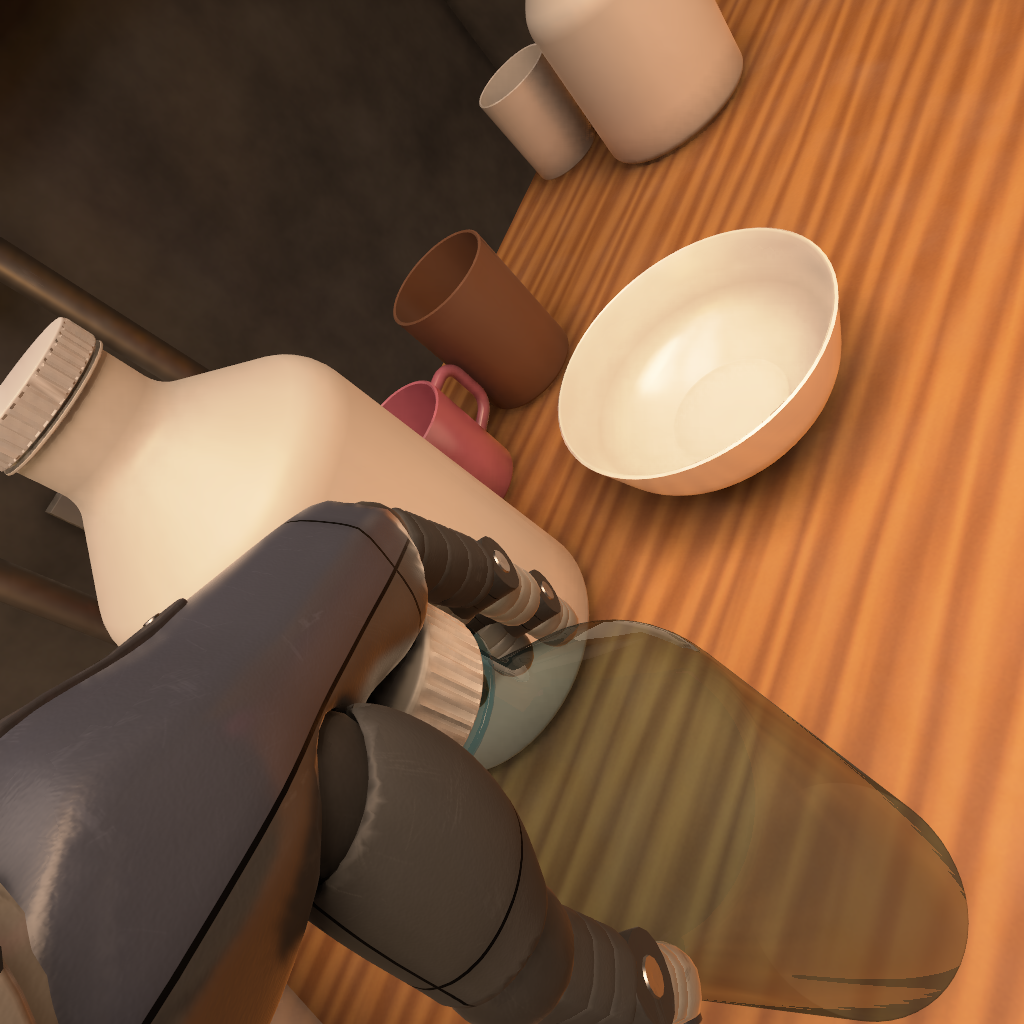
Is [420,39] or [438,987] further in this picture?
[420,39]

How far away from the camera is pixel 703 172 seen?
66.5cm

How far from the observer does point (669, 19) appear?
62.8cm

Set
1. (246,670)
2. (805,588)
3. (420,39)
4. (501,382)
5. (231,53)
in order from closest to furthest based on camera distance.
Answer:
(246,670), (805,588), (501,382), (231,53), (420,39)

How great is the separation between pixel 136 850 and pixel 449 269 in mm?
640

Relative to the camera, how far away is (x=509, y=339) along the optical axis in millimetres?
612

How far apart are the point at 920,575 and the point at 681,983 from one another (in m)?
0.29

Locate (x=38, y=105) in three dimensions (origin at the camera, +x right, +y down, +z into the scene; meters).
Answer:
(-0.775, -0.665, 1.188)

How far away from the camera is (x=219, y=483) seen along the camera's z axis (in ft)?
1.09

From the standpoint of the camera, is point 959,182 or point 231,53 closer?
point 959,182

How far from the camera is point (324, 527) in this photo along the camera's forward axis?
0.415ft

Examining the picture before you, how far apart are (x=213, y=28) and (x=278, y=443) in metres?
1.43

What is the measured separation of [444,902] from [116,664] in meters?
0.05

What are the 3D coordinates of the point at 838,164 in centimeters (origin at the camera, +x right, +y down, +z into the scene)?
(25.0, -26.6, 55.6)

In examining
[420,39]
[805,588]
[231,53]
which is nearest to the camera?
[805,588]

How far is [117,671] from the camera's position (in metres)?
0.09

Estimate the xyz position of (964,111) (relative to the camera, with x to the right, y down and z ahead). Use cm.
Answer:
(31.3, -27.7, 50.2)

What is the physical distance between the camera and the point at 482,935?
0.10 m

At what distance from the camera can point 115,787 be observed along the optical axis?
0.229 ft

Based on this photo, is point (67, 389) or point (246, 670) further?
point (67, 389)

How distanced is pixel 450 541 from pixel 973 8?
651 mm

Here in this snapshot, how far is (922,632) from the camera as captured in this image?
35.8 cm

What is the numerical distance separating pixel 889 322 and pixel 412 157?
59.09 inches
